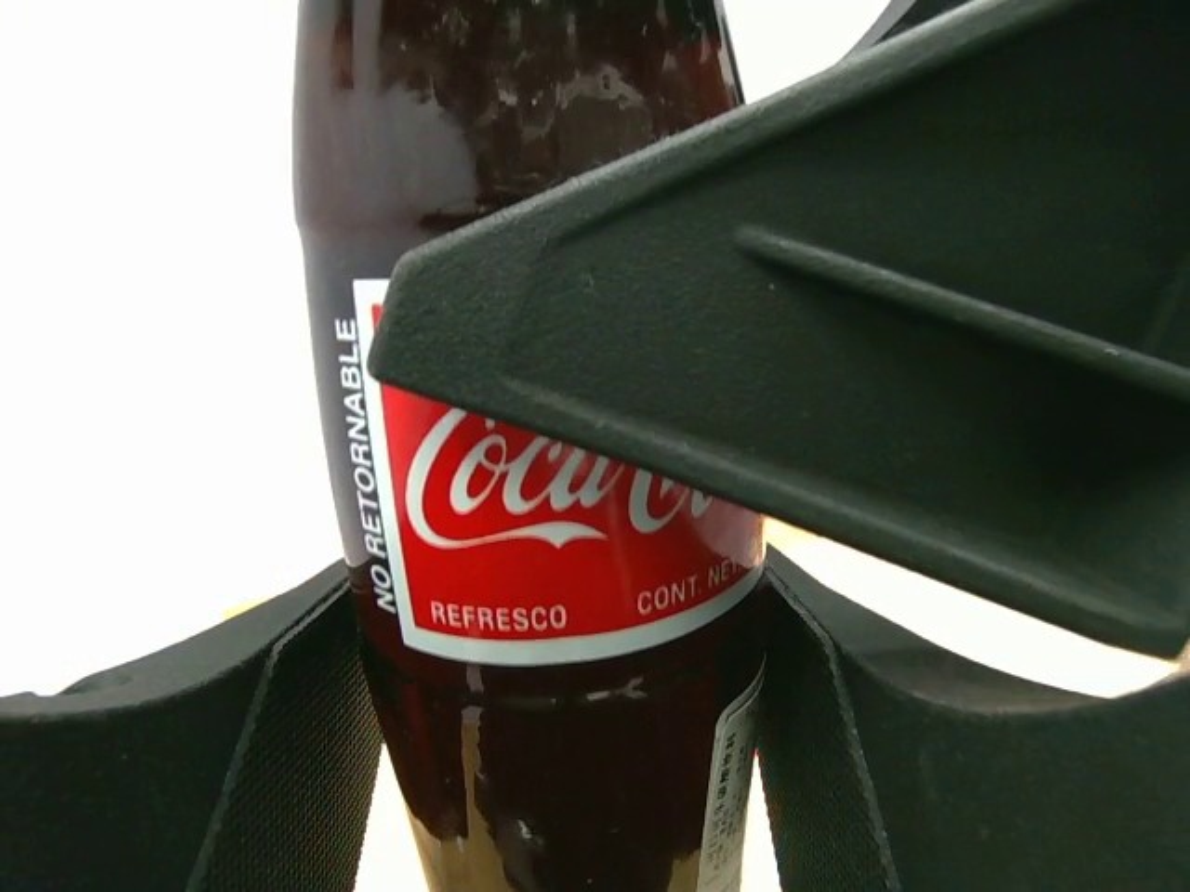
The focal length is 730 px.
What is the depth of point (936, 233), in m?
0.068
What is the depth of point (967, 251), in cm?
6.8
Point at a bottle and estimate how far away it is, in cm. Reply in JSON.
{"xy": [560, 603], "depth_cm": 8.6}
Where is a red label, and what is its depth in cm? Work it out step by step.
Location: (540, 549)
Edges: (382, 510), (715, 617)
Span in pixels = √((715 - 382)² + (617 - 510)²) = 350 px
True span ≈ 4.4 cm
Depth = focal length × true span / span in pixels = 730 × 4.4 / 350 = 9.2 cm
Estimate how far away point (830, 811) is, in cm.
8.5
